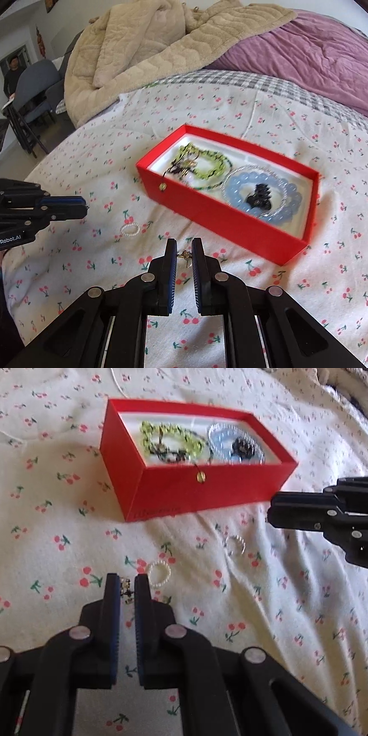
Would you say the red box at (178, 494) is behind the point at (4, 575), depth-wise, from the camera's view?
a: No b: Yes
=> b
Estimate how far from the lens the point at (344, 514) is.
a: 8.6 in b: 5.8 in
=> b
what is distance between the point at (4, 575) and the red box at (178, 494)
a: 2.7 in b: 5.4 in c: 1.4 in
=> b
